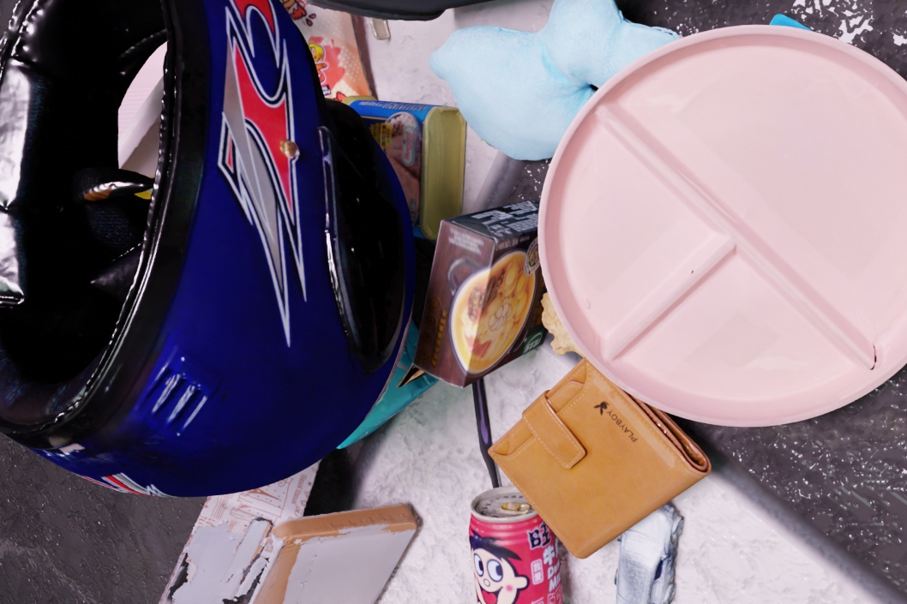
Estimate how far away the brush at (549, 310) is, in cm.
49.5
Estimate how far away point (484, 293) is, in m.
0.511
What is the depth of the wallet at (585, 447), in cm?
53.4
